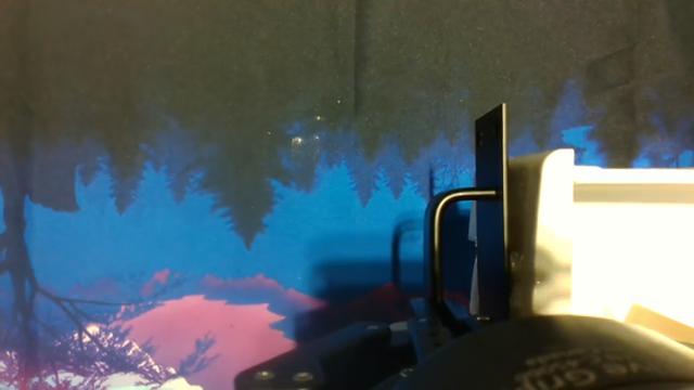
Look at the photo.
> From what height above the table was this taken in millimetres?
356
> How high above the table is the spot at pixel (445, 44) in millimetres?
0
